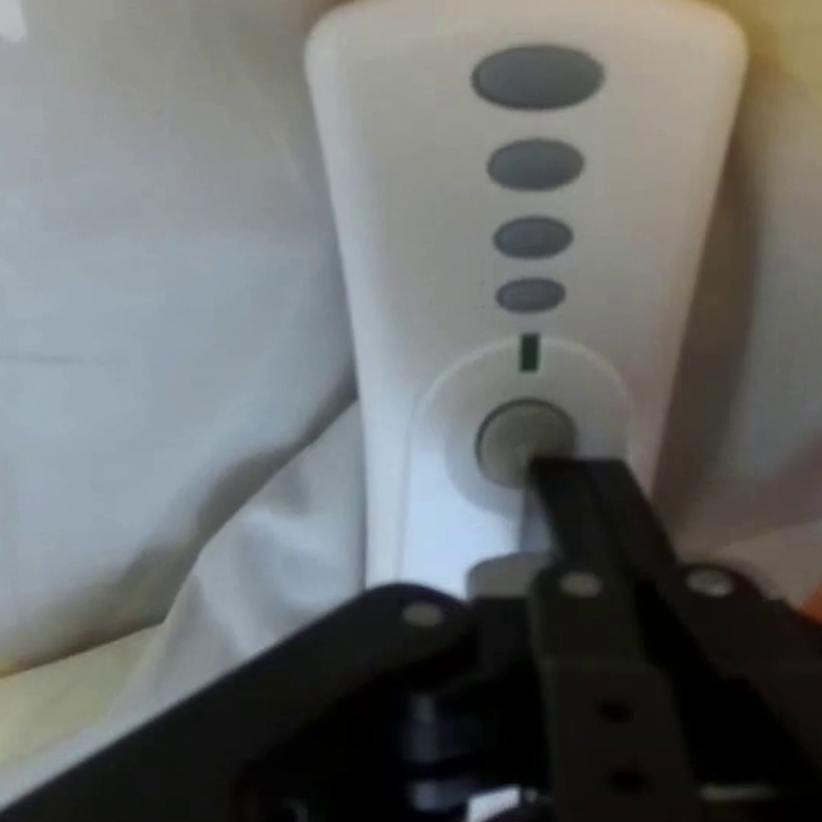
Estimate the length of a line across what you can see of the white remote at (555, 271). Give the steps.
Physical size ≈ 4.8 cm
Endpoints: (347, 296), (701, 255)
Size in the image = sqrt((701 - 347)^2 + (296 - 255)^2) = 356 px
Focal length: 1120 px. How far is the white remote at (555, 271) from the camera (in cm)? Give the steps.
Distance = focal length * physical size / size in the image = 1120 * 4.8 / 356 = 15.1 cm
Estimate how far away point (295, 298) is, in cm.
17.6
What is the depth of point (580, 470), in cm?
16.0
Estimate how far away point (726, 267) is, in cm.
15.6
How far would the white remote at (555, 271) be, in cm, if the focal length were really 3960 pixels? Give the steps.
Distance = focal length * physical size / size in the image = 3960 * 4.8 / 356 = 53.4 cm
